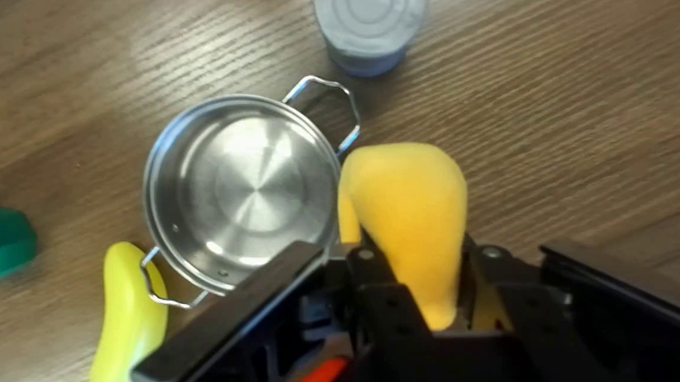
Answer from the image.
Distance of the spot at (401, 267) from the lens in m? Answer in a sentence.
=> In camera coordinates, the spot at (401, 267) has a depth of 0.144 m.
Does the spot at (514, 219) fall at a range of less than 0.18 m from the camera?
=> No.
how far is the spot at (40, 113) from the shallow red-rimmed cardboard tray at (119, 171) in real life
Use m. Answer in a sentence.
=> I don't see the shallow red-rimmed cardboard tray anywhere in the frame.
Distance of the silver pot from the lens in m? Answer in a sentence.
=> The silver pot appears at a camera distance of 0.241 m.
